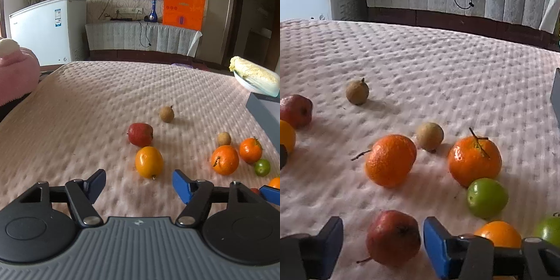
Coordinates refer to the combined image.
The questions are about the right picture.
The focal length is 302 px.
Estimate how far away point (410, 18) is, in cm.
175.4
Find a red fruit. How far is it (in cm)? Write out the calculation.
Location: (393, 238)
Endpoints: (367, 233), (420, 249)
Size in the image = √((420 − 367)² + (249 − 233)²) = 55 px
True size ≈ 3.1 cm
Depth = focal length × true size / size in the image = 302 × 3.1 / 55 = 17.0 cm
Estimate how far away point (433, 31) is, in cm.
50.9
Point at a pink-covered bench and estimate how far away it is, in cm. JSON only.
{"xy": [418, 63], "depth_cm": 39.7}
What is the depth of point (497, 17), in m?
1.52
